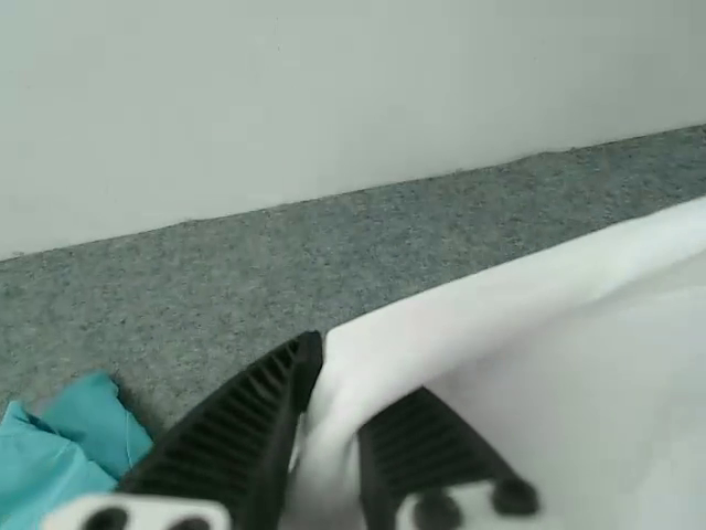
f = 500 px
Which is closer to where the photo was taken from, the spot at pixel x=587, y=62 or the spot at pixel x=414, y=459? the spot at pixel x=414, y=459
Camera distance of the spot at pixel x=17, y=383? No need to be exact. 0.43m
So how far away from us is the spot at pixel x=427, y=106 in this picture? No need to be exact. 0.53m
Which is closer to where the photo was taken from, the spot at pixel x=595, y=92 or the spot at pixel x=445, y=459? the spot at pixel x=445, y=459
